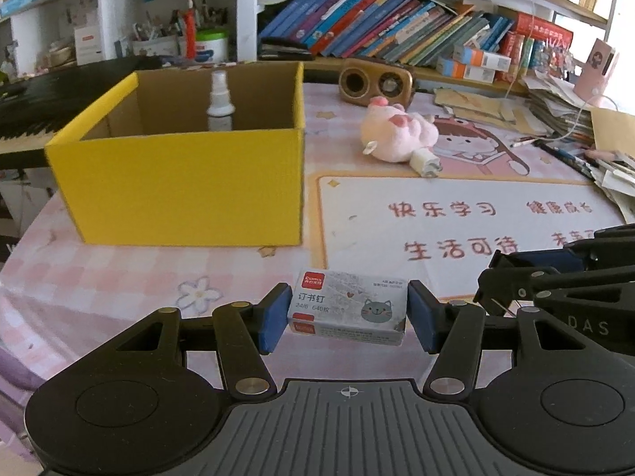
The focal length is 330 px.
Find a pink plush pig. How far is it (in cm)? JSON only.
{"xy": [390, 133], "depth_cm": 39.1}
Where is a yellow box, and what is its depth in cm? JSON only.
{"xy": [140, 171], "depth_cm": 22.8}
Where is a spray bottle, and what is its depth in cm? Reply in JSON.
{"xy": [220, 111], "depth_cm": 35.2}
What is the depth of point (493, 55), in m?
0.71
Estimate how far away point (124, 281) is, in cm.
24.2
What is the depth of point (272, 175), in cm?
25.2
